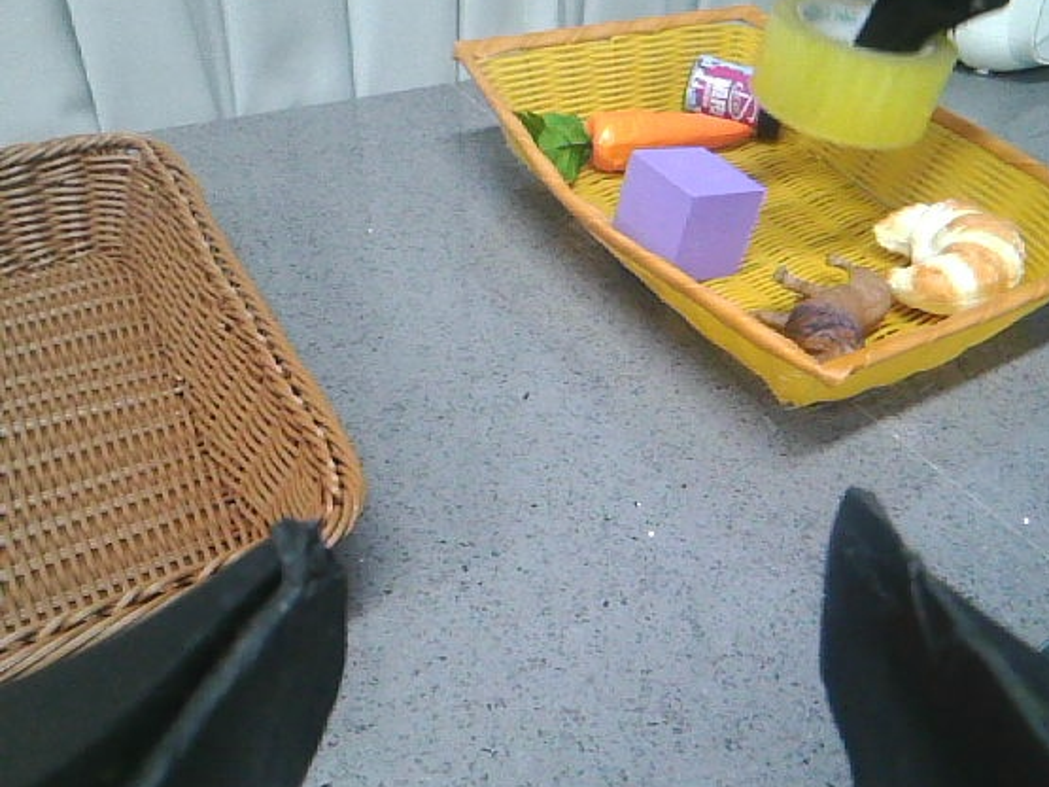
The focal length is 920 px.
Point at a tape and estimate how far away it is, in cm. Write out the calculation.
Location: (842, 93)
Opposite edges: (765, 34), (931, 110)
Apparent span = sqrt((931 - 765)^2 + (110 - 34)^2) = 183 px
True span ≈ 10.3 cm
Depth = focal length * true span / apparent span = 920 * 10.3 / 183 = 51.8 cm
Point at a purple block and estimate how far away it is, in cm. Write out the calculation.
Location: (690, 207)
Opposite edges: (629, 168), (747, 242)
Apparent span = sqrt((747 - 629)^2 + (242 - 168)^2) = 139 px
True span ≈ 8.4 cm
Depth = focal length * true span / apparent span = 920 * 8.4 / 139 = 55.6 cm
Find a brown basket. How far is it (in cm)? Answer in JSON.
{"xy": [171, 428], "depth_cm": 42.9}
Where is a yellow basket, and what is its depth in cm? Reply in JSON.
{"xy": [828, 192], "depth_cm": 68.1}
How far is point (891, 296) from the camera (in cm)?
53.7
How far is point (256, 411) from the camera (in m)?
0.395
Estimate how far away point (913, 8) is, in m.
0.502
